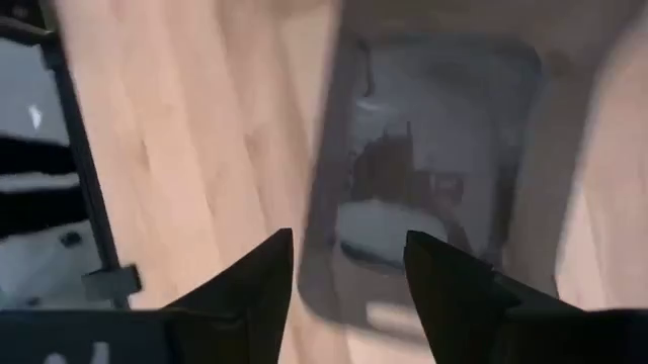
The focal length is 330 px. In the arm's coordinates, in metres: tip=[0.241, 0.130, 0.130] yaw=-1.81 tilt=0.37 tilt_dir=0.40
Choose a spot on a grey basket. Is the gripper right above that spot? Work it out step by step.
Grey basket: at (435, 172)
Spot straight below the gripper: (377, 197)
Error right in the image ≈ 0.041 m
Error up in the image ≈ 0.018 m
Image right, in the arm's axes = (cos(yaw), sin(yaw)) = (cos(-1.81), sin(-1.81)) = (-0.237, -0.972)
Image up, in the arm's axes = (-sin(yaw), cos(yaw)) = (0.972, -0.237)
Move = error right × image right + error up × image up = 0.041 × (-0.237, -0.972) + 0.018 × (0.972, -0.237) = (0.008, -0.044) m
New position = tip + move = (0.241, 0.130) + (0.008, -0.044) = (0.249, 0.086) m
Length of the move = √(0.008² + (-0.044)²) = 0.045 m
Lined up (within 0.02 m)? 0.045 ≥ 0.02, so no
